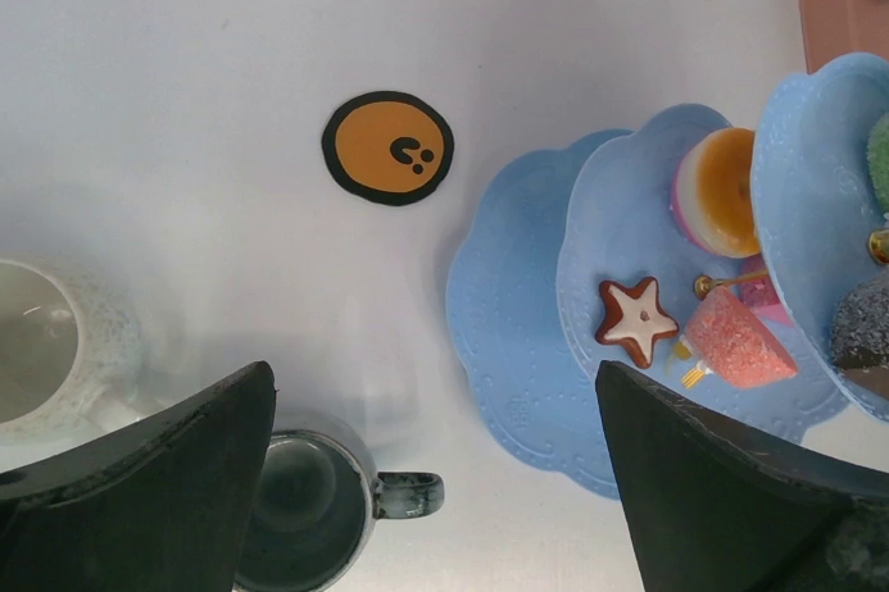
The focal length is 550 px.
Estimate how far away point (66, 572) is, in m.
0.065
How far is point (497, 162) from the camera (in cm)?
40.1
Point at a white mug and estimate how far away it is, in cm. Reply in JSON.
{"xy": [17, 336], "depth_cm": 30.3}
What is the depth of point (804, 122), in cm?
21.2
